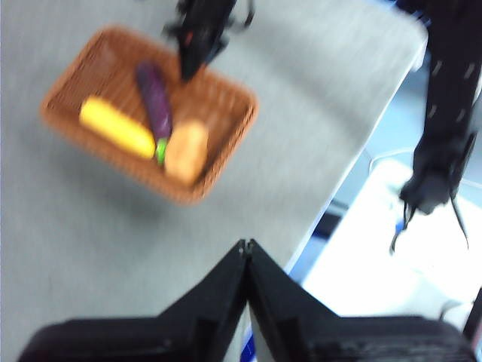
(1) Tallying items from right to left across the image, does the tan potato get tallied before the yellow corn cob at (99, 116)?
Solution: yes
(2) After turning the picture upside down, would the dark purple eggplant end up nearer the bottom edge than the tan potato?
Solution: yes
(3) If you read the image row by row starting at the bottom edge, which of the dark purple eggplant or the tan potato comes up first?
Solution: the tan potato
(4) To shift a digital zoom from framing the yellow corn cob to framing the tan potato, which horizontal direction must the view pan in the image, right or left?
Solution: right
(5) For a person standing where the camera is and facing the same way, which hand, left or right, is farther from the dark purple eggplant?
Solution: right
